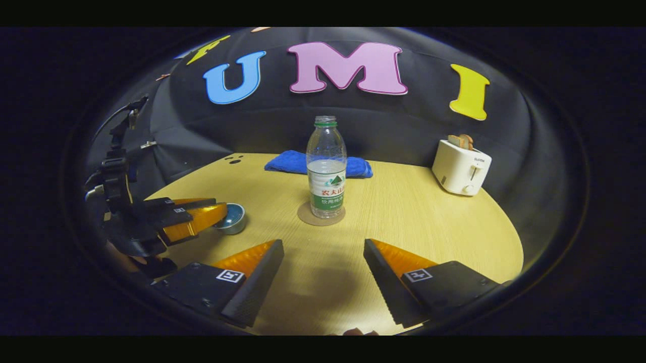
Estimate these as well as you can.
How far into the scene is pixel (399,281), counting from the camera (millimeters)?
It's 65 mm away.
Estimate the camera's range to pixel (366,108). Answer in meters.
I'd estimate 0.409 m.
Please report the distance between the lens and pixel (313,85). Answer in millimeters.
About 369 mm from the camera.
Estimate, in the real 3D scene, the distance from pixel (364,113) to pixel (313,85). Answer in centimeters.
They're about 20.2 cm apart.
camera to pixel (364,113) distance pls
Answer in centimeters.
Its depth is about 42.7 cm.
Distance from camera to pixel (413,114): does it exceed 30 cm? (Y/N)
Y.
